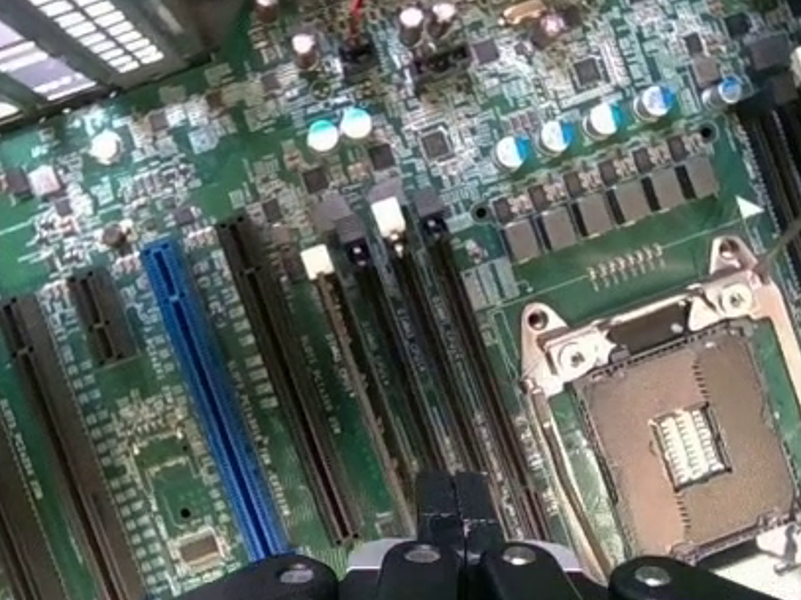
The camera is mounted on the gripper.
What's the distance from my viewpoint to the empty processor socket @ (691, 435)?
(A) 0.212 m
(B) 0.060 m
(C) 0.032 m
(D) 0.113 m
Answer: (A) 0.212 m
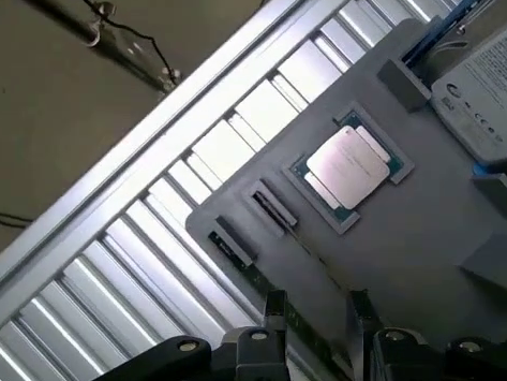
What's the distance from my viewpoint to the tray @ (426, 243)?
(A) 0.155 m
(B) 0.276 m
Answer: (B) 0.276 m
